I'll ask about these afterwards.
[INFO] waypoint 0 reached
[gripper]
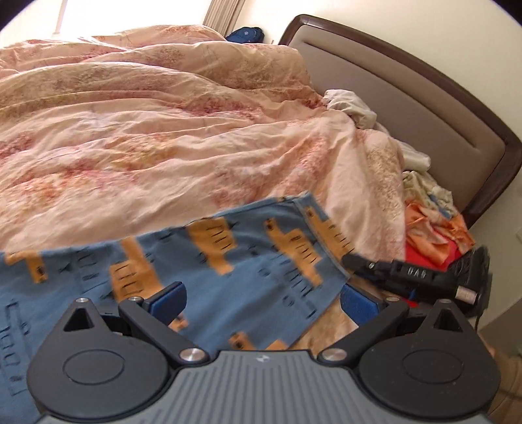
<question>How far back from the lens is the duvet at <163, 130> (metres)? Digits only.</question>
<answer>0.358</answer>
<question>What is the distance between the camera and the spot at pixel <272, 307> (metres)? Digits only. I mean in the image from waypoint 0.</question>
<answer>0.223</answer>
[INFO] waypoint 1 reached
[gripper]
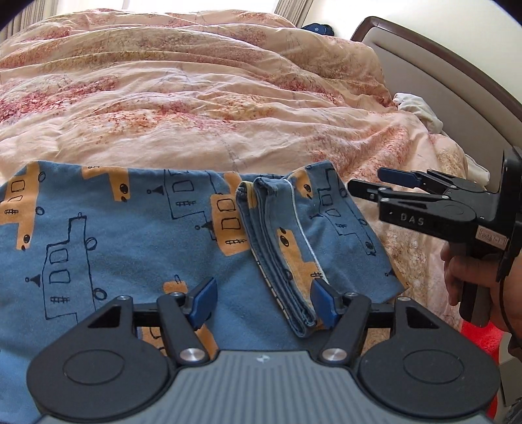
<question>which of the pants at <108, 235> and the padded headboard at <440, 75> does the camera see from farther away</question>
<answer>padded headboard</answer>
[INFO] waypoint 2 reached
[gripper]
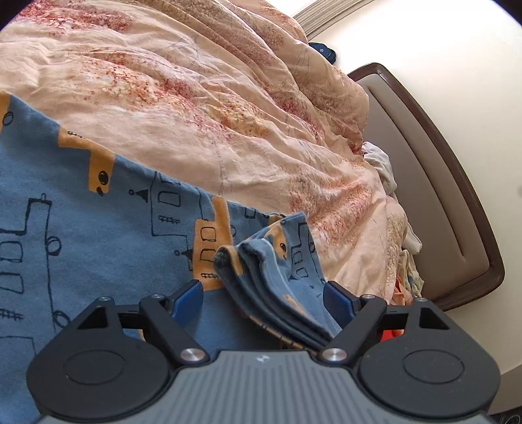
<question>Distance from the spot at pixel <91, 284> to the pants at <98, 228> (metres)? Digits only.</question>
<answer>0.034</answer>
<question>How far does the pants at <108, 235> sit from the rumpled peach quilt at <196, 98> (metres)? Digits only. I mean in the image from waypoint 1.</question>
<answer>0.259</answer>
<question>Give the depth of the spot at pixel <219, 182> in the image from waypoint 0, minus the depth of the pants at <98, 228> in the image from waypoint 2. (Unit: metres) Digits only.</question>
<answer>0.183</answer>
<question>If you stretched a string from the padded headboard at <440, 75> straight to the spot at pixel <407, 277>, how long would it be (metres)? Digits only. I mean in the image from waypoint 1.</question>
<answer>1.440</answer>
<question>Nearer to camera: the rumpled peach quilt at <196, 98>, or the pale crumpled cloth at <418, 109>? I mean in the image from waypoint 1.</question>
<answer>rumpled peach quilt</answer>
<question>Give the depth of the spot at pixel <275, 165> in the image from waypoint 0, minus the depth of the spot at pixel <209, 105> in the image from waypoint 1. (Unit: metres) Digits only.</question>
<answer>0.072</answer>
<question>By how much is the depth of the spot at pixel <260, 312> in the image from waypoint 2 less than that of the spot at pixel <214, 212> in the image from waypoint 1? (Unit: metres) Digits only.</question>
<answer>0.047</answer>
